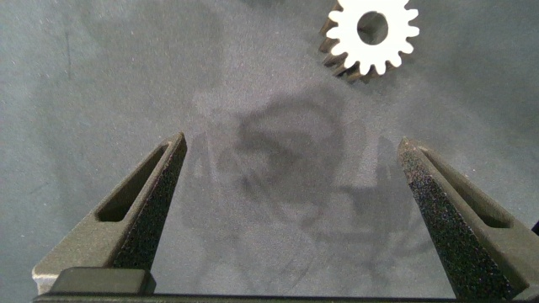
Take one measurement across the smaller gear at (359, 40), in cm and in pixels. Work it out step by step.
Real size ≈ 3.7 cm
Edges: (324, 40), (406, 40)
Apparent size = 406 - 324 = 82 px
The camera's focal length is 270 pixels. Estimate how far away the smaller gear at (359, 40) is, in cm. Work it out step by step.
Depth = focal length × real size / apparent size = 270 × 3.7 / 82 = 12.2 cm
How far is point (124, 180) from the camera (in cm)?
9.0
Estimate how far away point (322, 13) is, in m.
0.149
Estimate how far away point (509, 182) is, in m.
0.162
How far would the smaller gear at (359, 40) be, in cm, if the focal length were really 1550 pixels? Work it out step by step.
Depth = focal length × real size / apparent size = 1550 × 3.7 / 82 = 69.9 cm
